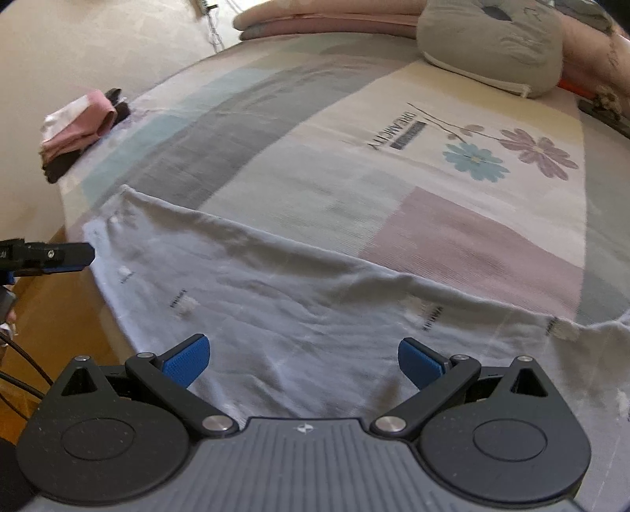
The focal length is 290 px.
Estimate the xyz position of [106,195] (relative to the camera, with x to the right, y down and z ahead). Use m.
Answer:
(-0.311, -0.117, 0.370)

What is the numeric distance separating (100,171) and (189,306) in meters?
0.445

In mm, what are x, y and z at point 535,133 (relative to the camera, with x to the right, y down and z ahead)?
(305, -183, 267)

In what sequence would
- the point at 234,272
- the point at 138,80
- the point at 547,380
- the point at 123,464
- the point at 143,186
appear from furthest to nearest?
the point at 138,80 > the point at 143,186 > the point at 234,272 > the point at 547,380 > the point at 123,464

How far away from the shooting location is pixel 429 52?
40.6 cm

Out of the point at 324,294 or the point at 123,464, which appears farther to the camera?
the point at 324,294

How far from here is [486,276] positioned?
17.8cm

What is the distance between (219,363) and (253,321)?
1.44 inches

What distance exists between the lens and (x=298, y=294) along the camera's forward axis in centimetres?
19.6

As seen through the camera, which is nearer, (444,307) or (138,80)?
(444,307)

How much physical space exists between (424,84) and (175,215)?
0.415 metres

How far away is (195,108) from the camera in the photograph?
0.482m

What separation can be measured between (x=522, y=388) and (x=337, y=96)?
0.424 meters

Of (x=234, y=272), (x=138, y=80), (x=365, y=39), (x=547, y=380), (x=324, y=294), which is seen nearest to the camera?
(x=547, y=380)

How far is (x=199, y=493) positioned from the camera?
0.035 m

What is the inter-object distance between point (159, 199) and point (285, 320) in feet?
0.718

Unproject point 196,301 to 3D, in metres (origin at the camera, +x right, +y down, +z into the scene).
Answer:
(-0.084, 0.023, 0.212)

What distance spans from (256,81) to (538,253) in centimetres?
56.5

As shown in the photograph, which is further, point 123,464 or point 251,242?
point 251,242

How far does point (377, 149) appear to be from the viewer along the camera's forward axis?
0.923 feet

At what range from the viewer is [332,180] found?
0.264m

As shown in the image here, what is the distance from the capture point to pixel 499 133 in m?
0.274

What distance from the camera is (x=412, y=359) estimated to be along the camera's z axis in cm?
11.5
